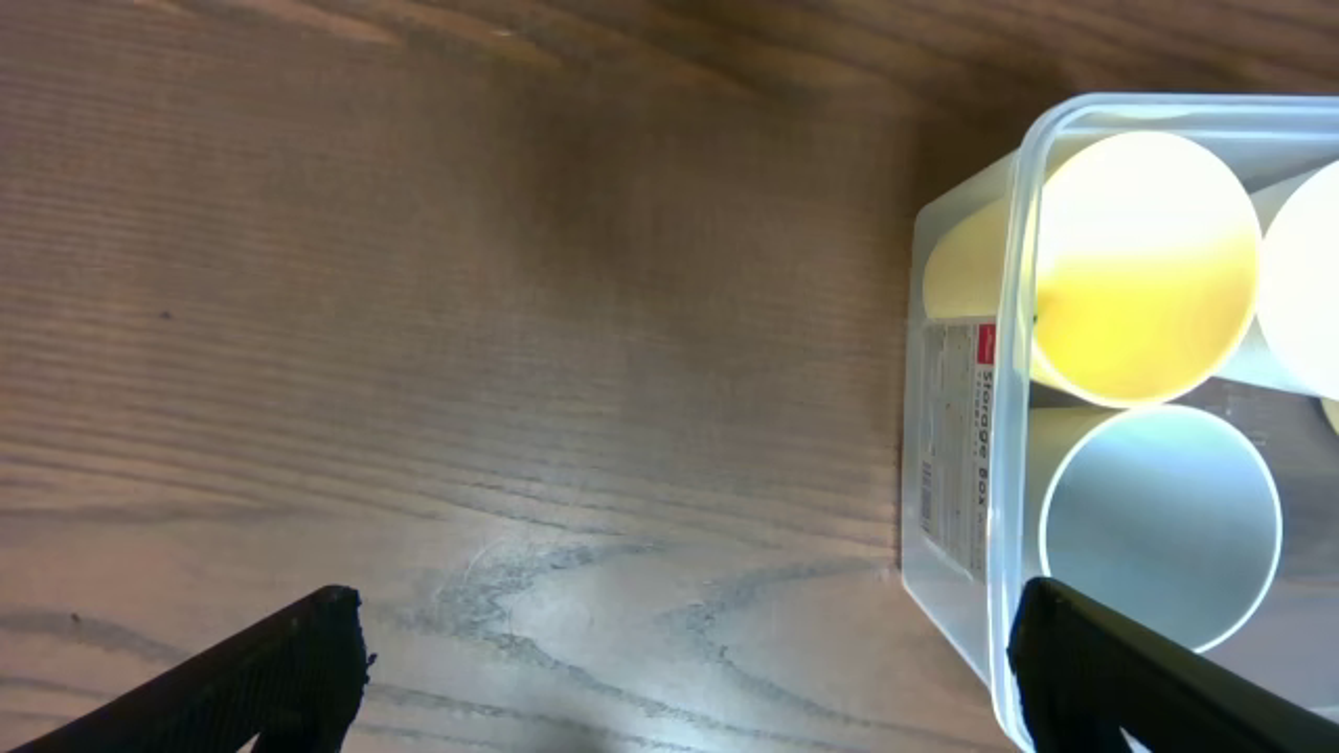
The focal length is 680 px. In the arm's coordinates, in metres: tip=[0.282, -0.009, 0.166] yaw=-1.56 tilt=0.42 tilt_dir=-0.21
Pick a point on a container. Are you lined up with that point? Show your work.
Container: pixel (1271, 134)
Where the gripper would land: (628, 443)
Error right in the picture ≈ 0.180 m
Error up in the picture ≈ 0.100 m
Picture right, in the arm's axes = (cos(yaw), sin(yaw)) = (cos(-1.56), sin(-1.56)) = (0.011, -1.000)
Picture up, in the arm's axes = (-sin(yaw), cos(yaw)) = (1.000, 0.011)
Move = error right × picture right + error up × picture up = 0.180 × (0.011, -1.000) + 0.100 × (1.000, 0.011) = (0.102, -0.179) m
New position = tip + move = (0.282, -0.009) + (0.102, -0.179) = (0.384, -0.188) m
Length of the move = √(0.102² + (-0.179)²) = 0.206 m
Lined up (within 0.02 m)? 0.206 ≥ 0.02, so no
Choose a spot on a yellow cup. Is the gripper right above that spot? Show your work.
Yellow cup: pixel (1151, 229)
Where the gripper would land: (628, 443)
Error right in the picture ≈ 0.164 m
Error up in the picture ≈ 0.077 m
Picture right, in the arm's axes = (cos(yaw), sin(yaw)) = (cos(-1.56), sin(-1.56)) = (0.011, -1.000)
Picture up, in the arm's axes = (-sin(yaw), cos(yaw)) = (1.000, 0.011)
Move = error right × picture right + error up × picture up = 0.164 × (0.011, -1.000) + 0.077 × (1.000, 0.011) = (0.079, -0.163) m
New position = tip + move = (0.282, -0.009) + (0.079, -0.163) = (0.361, -0.172) m
Length of the move = √(0.079² + (-0.163)²) = 0.181 m
Lined up (within 0.02 m)? 0.181 ≥ 0.02, so no
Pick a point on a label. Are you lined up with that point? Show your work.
Label: pixel (955, 385)
Where the gripper would land: (628, 443)
Error right in the picture ≈ 0.106 m
Error up in the picture ≈ 0.026 m
Picture right, in the arm's axes = (cos(yaw), sin(yaw)) = (cos(-1.56), sin(-1.56)) = (0.011, -1.000)
Picture up, in the arm's axes = (-sin(yaw), cos(yaw)) = (1.000, 0.011)
Move = error right × picture right + error up × picture up = 0.106 × (0.011, -1.000) + 0.026 × (1.000, 0.011) = (0.027, -0.106) m
New position = tip + move = (0.282, -0.009) + (0.027, -0.106) = (0.309, -0.115) m
Length of the move = √(0.027² + (-0.106)²) = 0.109 m
Lined up (within 0.02 m)? 0.109 ≥ 0.02, so no
